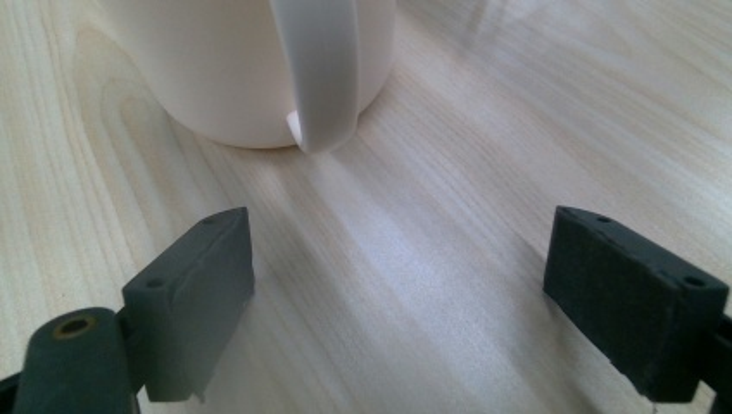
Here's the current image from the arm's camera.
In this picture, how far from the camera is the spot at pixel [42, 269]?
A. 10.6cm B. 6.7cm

A

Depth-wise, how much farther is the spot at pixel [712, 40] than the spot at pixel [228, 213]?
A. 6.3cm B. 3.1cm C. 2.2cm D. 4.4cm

A

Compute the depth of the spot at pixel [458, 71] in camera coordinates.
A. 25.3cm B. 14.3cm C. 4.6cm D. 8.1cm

B

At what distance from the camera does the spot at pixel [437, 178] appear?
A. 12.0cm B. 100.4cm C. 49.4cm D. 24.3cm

A

